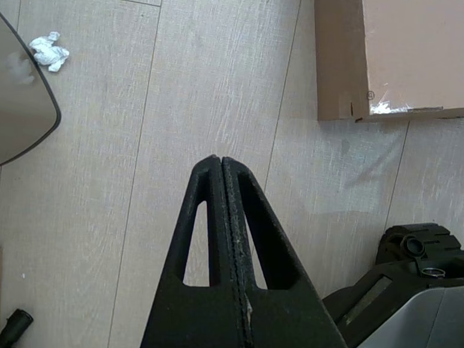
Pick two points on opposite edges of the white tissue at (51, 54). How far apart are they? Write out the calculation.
Actual size ≈ 5.1 cm
Endpoints: (42, 36), (58, 68)
Apparent size = √((58 - 42)² + (68 - 36)²) = 36 px
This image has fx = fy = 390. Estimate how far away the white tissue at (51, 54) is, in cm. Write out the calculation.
Distance = focal length × actual size / apparent size = 390 × 5.1 / 36 = 55.2 cm
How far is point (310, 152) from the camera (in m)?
0.577
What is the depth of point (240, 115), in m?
0.570
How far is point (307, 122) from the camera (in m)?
0.568
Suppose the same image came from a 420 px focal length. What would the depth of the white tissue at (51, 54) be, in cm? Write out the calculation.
Distance = focal length × actual size / apparent size = 420 × 5.1 / 36 = 59.5 cm
